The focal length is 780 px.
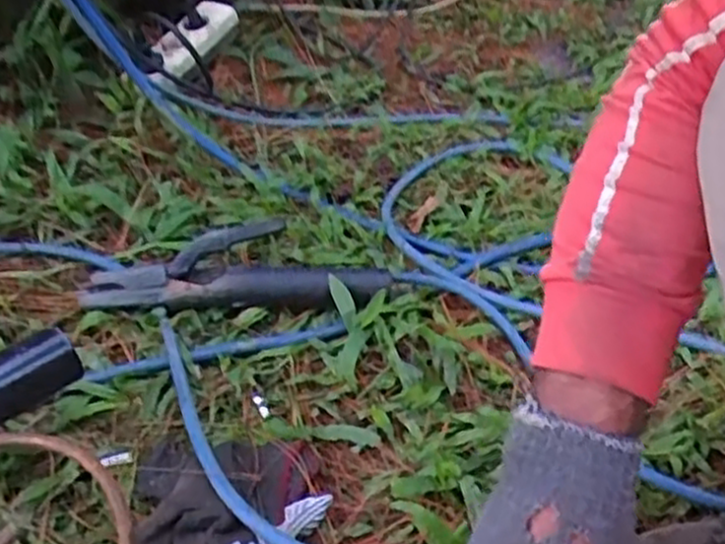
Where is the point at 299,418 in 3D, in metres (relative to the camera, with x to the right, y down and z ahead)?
(-0.051, 0.119, 0.631)

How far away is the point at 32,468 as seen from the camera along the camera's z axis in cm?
56.1

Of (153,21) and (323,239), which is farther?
(153,21)

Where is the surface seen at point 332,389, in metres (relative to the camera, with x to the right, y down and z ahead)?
(-0.025, 0.098, 0.643)

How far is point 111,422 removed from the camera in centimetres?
60.5

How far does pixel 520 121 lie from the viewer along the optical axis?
957 mm

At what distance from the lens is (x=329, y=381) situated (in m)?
0.663

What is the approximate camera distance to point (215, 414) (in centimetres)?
62.3

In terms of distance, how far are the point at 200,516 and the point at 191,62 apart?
1.953 ft

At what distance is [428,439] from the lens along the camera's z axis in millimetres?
598

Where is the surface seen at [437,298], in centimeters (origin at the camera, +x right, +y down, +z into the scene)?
(7.0, 2.4, 71.5)

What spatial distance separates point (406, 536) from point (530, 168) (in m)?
0.494

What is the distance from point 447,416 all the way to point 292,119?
1.545 feet

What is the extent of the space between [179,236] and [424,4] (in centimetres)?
59.4

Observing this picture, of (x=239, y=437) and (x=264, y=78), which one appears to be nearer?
(x=239, y=437)

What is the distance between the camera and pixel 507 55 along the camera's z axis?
42.98 inches

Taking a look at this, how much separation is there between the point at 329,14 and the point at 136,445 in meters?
0.724

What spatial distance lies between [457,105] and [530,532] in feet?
2.349

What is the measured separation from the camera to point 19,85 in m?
0.886

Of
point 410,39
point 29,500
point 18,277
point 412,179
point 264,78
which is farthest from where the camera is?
point 410,39

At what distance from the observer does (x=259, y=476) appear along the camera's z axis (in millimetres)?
567

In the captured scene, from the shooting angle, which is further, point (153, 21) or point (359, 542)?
point (153, 21)

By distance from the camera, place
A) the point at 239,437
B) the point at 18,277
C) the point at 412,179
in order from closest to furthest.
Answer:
the point at 239,437 → the point at 18,277 → the point at 412,179
